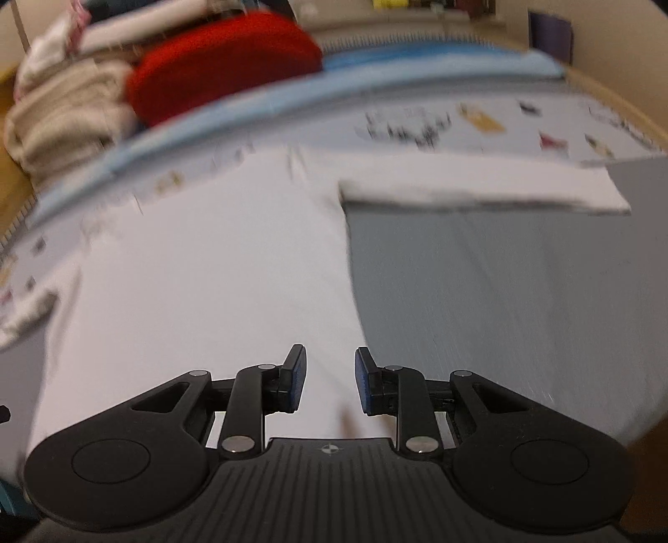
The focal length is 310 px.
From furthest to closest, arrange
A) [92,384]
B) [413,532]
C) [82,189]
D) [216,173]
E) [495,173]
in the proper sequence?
[82,189]
[216,173]
[495,173]
[92,384]
[413,532]

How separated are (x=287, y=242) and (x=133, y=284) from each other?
0.220 meters

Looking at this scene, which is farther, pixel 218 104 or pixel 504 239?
pixel 218 104

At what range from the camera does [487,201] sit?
0.358m

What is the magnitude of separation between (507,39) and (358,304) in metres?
1.549

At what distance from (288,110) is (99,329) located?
60.4 cm

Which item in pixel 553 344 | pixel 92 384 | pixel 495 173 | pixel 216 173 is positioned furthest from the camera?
pixel 216 173

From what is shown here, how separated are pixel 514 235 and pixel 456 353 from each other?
0.170 metres

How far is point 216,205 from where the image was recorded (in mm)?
414

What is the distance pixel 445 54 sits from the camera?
809 mm

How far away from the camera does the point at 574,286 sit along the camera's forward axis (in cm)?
25.9

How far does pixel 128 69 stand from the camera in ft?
2.125

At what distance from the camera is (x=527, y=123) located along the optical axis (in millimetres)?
480

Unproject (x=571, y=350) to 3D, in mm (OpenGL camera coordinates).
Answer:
(219, -63, -221)

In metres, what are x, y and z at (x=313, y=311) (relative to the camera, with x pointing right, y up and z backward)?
(-0.018, -0.028, -0.292)

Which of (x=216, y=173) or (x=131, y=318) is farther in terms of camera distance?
(x=216, y=173)

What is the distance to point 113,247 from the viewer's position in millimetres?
420

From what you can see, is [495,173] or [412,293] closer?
[412,293]

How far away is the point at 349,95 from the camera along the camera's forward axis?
649mm

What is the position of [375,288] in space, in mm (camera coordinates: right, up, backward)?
(42, -7, -305)

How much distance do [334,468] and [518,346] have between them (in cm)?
25.0

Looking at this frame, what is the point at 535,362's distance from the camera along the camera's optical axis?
0.224 meters

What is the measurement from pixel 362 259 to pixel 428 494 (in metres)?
0.295
